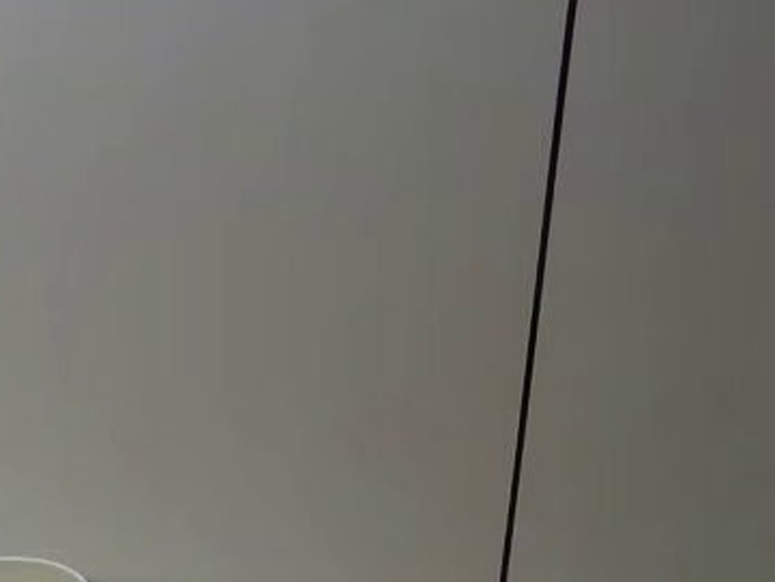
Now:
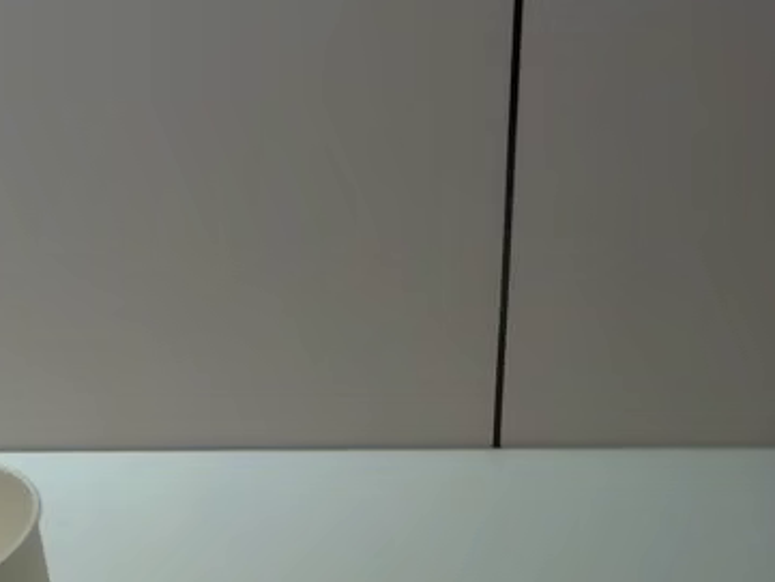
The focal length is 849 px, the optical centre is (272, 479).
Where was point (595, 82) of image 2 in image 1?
[598, 337]
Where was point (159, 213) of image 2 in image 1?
[230, 393]
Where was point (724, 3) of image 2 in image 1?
[701, 291]
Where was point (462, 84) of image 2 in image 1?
[489, 325]
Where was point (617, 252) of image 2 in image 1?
[612, 477]
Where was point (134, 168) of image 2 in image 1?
[215, 355]
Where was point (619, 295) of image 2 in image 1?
[612, 514]
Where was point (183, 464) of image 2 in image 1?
out of view
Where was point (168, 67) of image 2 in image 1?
[256, 282]
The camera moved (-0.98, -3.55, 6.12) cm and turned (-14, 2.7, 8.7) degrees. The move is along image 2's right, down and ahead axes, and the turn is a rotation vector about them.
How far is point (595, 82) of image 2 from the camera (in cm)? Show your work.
Match in image 1: (598, 337)
Lens distortion: small
Corrected for the turn = (598, 337) rotated by (14, -2.7, -8.7) degrees = (534, 65)
Disparity in x = 534 - 595 = -61 px
Pixels from centre = 534 - 272 = 262 px
Depth = (focal length * move right - pixels from centre * move ahead) / disparity = (849 * (-0.98) - 262 * 6.12) / (-61) = (-832.02 - 1603.44) / (-61) = -2435.46 / (-61) = 39.9 cm
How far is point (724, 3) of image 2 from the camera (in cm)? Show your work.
Match in image 1: (701, 291)
Lens distortion: small
Corrected for the turn = (701, 291) rotated by (14, -2.7, -8.7) degrees = (639, -4)
Disparity in x = 639 - 724 = -85 px
Pixels from centre = 639 - 272 = 367 px
Depth = (focal length * move right - pixels from centre * move ahead) / disparity = (849 * (-0.98) - 367 * 6.12) / (-85) = (-832.02 - 2246.04) / (-85) = -3078.06 / (-85) = 36.2 cm
